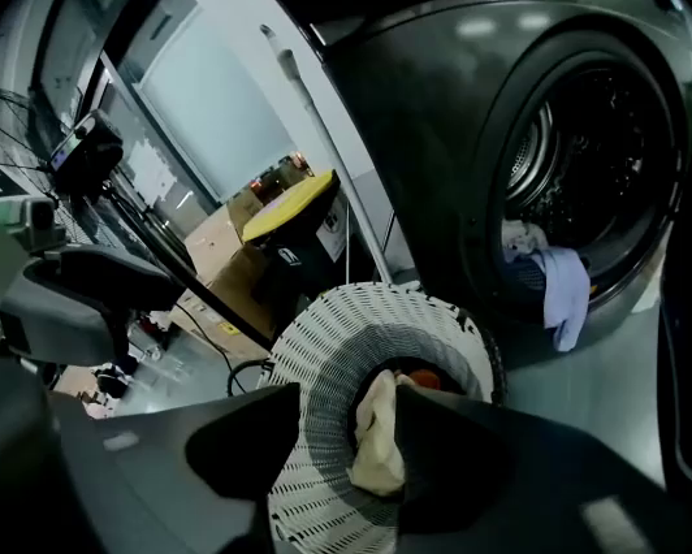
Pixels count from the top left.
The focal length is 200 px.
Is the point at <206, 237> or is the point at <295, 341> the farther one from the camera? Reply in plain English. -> The point at <206, 237>.
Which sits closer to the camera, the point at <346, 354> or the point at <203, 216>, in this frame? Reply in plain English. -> The point at <346, 354>, I think.
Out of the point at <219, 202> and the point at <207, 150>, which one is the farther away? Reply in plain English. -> The point at <219, 202> is further.
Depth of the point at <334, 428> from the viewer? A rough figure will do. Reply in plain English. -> It's 39 cm away.
